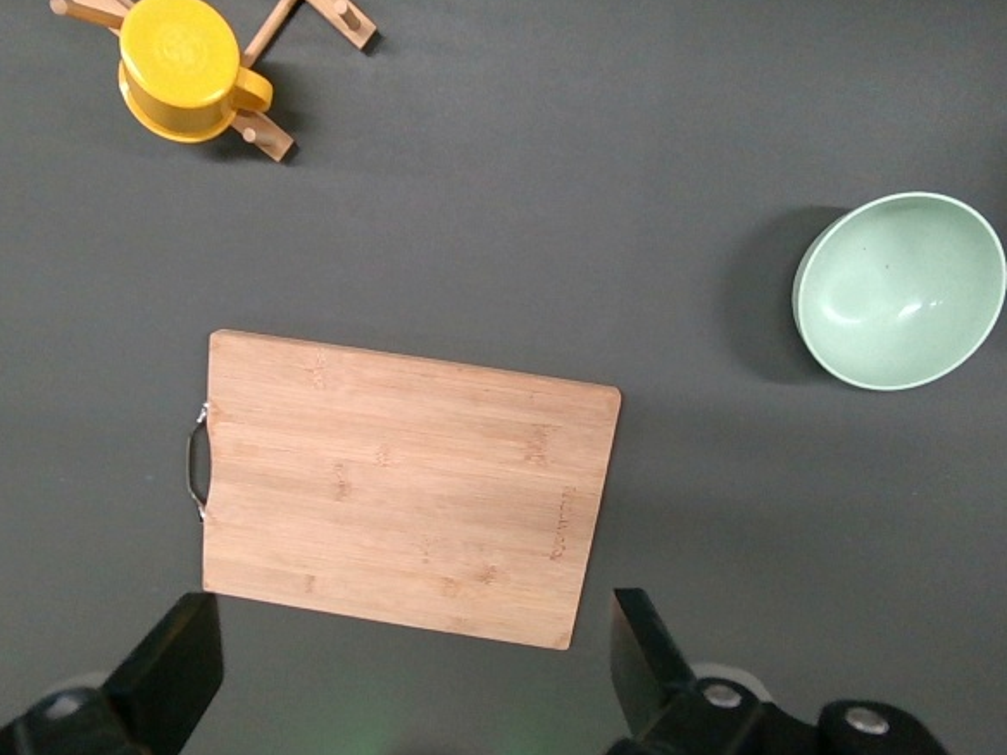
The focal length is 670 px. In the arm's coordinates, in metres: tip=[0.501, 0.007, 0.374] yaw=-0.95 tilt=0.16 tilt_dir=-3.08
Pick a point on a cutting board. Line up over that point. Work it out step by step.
Cutting board: pixel (399, 490)
Going straight down, the gripper lands at: (488, 352)
Gap right in the picture ≈ -0.075 m
Gap up in the picture ≈ -0.114 m
Picture right, in the arm's axes = (cos(yaw), sin(yaw)) = (cos(-0.95), sin(-0.95)) = (0.582, -0.813)
Picture up, in the arm's axes = (-sin(yaw), cos(yaw)) = (0.813, 0.582)
Move = gap right × picture right + gap up × picture up = -0.075 × (0.582, -0.813) + (-0.114) × (0.813, 0.582) = (-0.136, -0.005) m
Goal = tip + move = (0.501, 0.007) + (-0.136, -0.005) = (0.365, 0.002) m
Distance to move = √((-0.136)² + (-0.005)²) = 0.136 m
Already lined up (within 0.02 m)? 0.136 ≥ 0.02, so no
